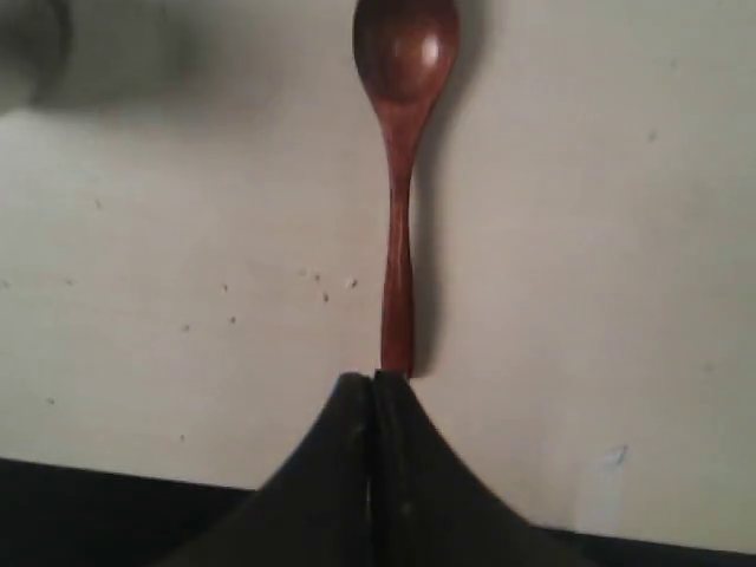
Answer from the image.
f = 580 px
**Is the spoon near (405,38) less than 12 centimeters away from the gripper tips or not?**
No

